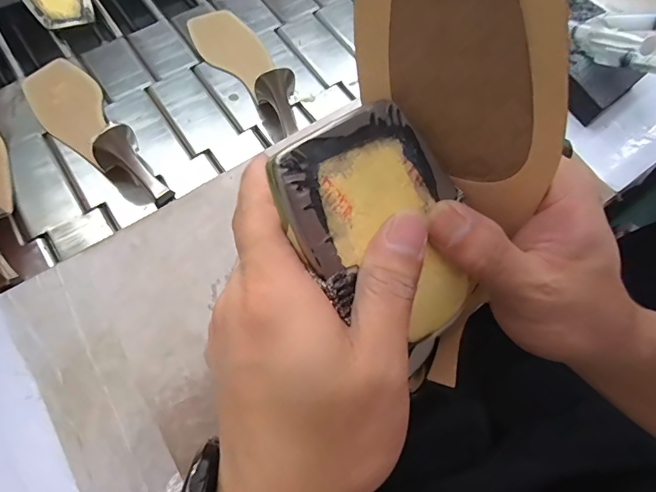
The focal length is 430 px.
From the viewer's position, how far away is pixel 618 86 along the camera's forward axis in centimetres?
46.3

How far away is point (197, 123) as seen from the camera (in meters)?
0.525

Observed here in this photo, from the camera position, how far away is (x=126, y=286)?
37.8 centimetres

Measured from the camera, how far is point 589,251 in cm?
18.6

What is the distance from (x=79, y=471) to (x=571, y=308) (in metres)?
0.349

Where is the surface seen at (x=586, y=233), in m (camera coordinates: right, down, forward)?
(0.115, -0.005, 0.186)

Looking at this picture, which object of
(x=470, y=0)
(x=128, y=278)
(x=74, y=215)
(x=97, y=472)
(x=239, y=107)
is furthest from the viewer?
(x=239, y=107)

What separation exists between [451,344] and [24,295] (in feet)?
1.168

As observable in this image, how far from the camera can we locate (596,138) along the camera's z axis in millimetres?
458

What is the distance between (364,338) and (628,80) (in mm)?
480

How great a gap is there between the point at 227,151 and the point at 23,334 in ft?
0.891

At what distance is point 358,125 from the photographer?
164 millimetres

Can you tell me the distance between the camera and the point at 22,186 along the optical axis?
480mm

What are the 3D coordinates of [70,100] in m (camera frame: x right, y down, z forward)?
(-0.307, -0.173, 0.524)

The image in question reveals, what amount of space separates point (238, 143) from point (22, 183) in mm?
238

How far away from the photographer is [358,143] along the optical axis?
16.5 cm

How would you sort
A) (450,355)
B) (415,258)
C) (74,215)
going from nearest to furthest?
(415,258) < (450,355) < (74,215)

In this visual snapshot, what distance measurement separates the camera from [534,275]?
182mm

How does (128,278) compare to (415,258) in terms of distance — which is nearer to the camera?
(415,258)

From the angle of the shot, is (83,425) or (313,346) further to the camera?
(83,425)

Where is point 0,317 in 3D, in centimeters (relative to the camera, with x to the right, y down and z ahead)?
(-27.4, 6.0, 36.6)

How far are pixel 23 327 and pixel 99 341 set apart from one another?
0.218 ft

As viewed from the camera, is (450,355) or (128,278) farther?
(128,278)
